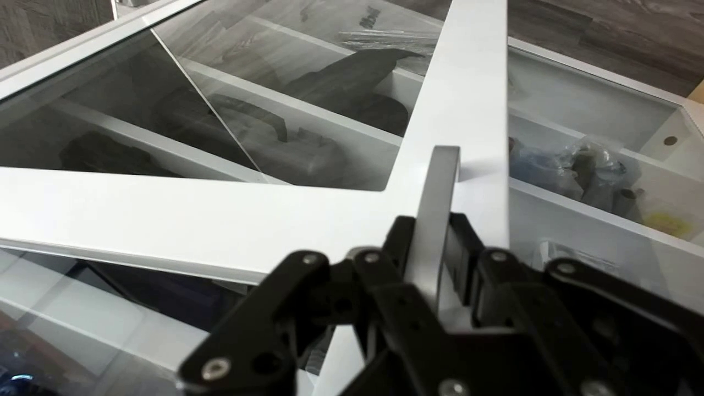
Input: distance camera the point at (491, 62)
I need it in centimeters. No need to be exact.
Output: Maybe 34 centimeters.
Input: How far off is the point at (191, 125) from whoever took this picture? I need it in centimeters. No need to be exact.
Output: I'd estimate 66 centimeters.
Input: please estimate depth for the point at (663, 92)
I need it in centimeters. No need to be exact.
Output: Roughly 105 centimeters.
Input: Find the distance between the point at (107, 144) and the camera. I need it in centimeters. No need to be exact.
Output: Close to 55 centimeters.
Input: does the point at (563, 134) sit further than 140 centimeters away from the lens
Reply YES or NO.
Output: NO
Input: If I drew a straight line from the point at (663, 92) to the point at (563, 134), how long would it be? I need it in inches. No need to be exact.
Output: It's about 17 inches.
